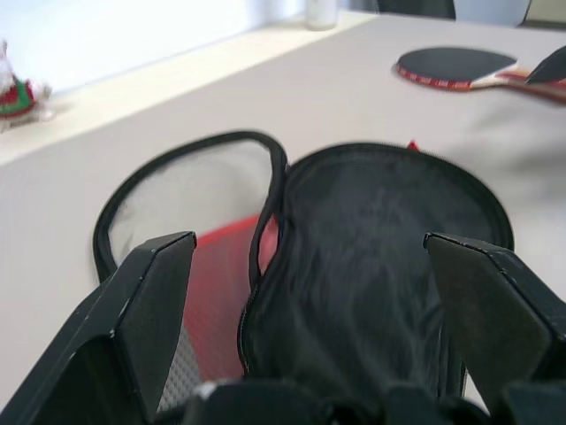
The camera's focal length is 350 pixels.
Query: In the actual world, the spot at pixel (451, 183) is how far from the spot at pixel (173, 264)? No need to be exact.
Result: About 238 mm
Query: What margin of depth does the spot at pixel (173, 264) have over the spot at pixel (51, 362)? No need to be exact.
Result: About 29 mm
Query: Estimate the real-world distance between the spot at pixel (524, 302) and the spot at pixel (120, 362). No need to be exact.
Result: About 74 mm
